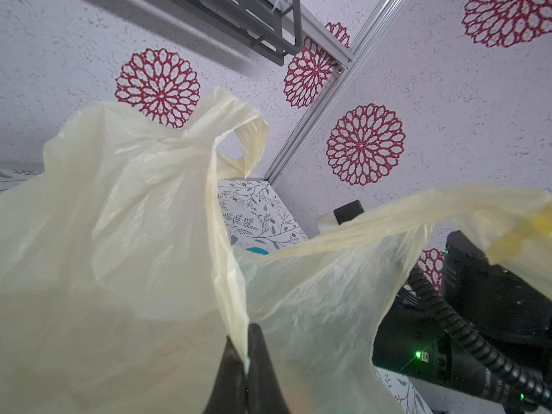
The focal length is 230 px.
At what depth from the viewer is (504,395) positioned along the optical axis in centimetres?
17.1

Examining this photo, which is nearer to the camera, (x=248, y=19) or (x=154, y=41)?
(x=248, y=19)

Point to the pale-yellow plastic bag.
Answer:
(115,251)

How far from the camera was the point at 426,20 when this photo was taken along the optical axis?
553 millimetres

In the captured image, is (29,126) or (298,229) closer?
(29,126)

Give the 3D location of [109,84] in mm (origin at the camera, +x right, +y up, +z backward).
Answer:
(-300, 206, -383)

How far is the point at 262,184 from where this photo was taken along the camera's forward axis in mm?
795

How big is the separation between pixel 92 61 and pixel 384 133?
0.65 metres

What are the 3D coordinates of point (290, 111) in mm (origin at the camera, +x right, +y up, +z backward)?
(37, 262, -688)

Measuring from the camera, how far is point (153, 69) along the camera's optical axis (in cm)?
40.5

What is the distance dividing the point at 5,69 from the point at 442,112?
31.51 inches

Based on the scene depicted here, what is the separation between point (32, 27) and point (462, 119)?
0.77 m

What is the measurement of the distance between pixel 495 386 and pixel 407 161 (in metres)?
0.51

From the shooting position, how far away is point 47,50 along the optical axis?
1.004 feet

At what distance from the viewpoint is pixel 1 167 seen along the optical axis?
337mm

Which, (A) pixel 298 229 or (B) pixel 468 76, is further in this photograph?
(A) pixel 298 229

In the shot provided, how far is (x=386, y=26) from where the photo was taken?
0.59 meters

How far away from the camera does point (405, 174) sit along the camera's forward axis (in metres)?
0.61
